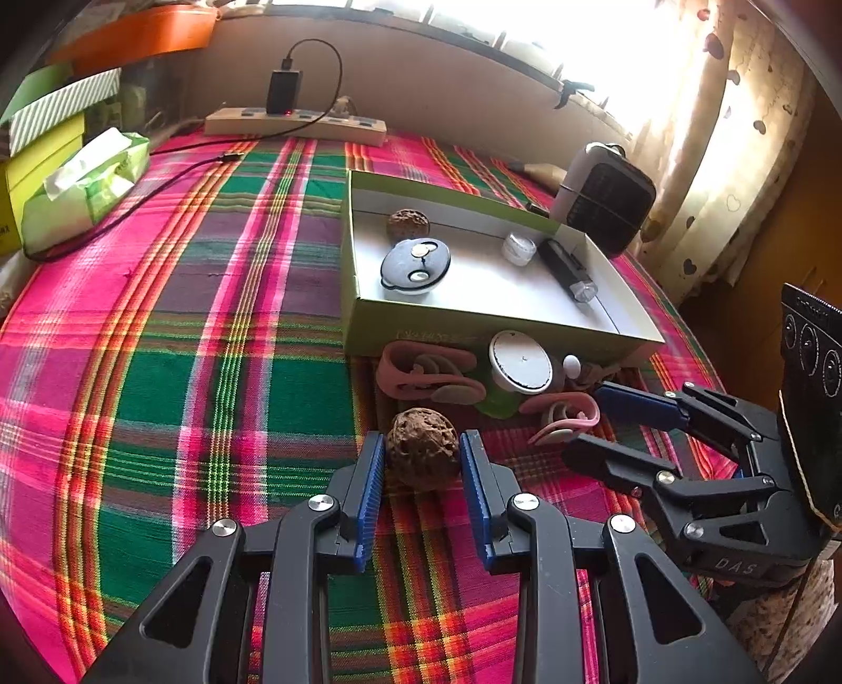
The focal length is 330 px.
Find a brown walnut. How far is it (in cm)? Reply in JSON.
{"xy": [421, 448], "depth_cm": 10.7}
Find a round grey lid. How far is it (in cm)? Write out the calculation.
Pixel: (416, 263)
Edge pixels: (380, 267), (450, 262)
Apparent size = √((450 - 380)² + (267 - 262)²) = 70 px
True size ≈ 4.0 cm
Distance from the camera = focal length · true size / apparent size = 330 · 4.0 / 70 = 18.9 cm
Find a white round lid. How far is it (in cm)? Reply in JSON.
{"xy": [519, 363], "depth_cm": 14.0}
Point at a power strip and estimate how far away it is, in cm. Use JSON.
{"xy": [293, 120], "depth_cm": 30.7}
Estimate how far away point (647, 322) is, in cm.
22.3
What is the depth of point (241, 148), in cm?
27.2
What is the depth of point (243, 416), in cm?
11.7
